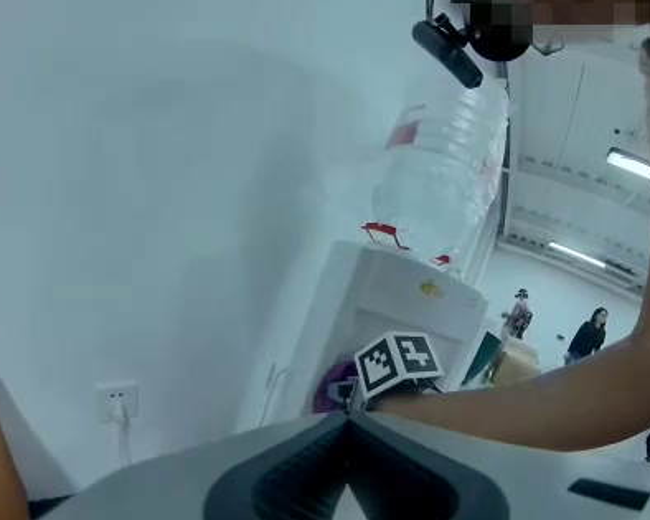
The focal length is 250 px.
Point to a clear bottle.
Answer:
(451, 177)

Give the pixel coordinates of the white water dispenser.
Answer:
[401,294]

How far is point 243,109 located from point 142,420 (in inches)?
26.91

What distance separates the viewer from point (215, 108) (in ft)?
1.308

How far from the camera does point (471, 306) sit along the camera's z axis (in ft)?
1.420

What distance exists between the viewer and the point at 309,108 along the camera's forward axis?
0.543m

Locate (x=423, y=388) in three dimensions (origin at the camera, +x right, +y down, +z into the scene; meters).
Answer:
(0.118, 0.154, 0.261)

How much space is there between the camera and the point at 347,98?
24.29 inches

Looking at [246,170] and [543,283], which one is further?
[543,283]

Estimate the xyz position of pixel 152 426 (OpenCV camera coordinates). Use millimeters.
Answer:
(-410, 375, 441)

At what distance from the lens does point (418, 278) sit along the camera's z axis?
0.408 meters

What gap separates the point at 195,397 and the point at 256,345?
0.669 ft

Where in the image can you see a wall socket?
(108, 398)

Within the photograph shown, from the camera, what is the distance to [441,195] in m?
0.455

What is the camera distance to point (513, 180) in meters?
2.970

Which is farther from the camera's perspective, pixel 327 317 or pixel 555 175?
pixel 555 175

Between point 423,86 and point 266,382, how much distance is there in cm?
89.8

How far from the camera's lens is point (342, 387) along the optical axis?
334 millimetres

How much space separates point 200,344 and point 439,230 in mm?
570

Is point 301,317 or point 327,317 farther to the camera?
point 301,317
